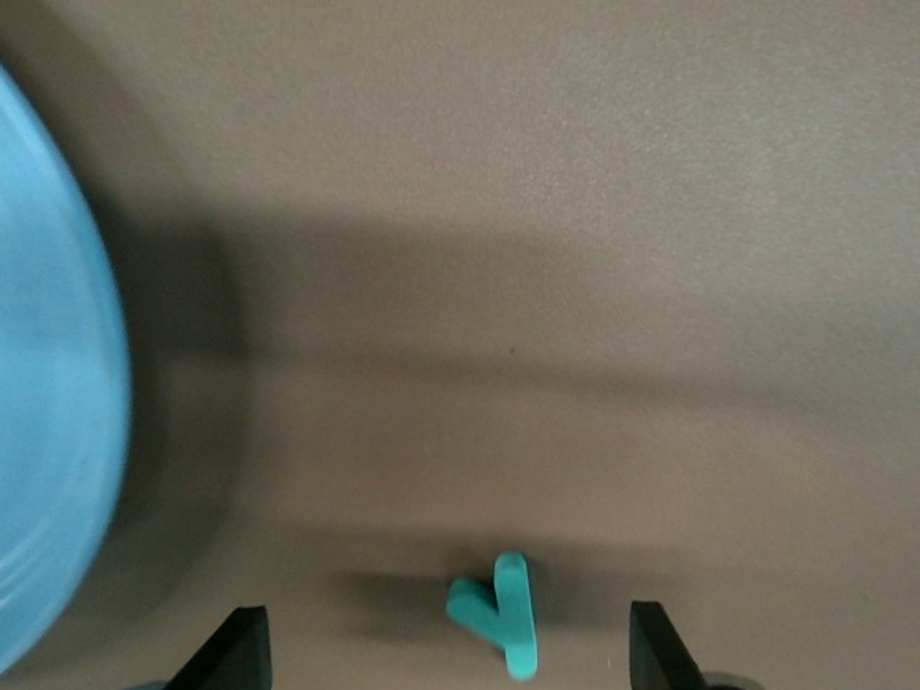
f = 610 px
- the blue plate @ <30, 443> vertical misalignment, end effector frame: Up: 5 cm.
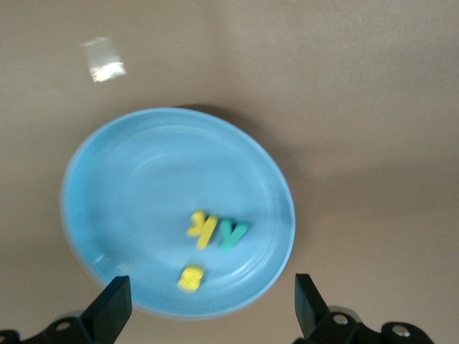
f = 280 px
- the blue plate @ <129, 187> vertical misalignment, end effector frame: Up: 4 cm.
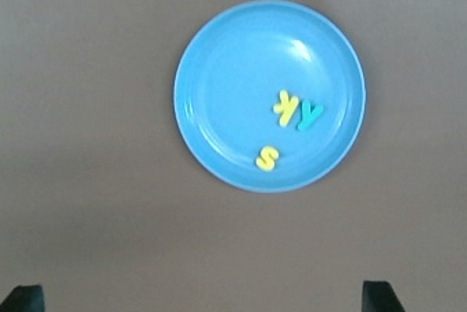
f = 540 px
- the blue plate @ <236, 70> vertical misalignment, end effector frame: Up: 5 cm.
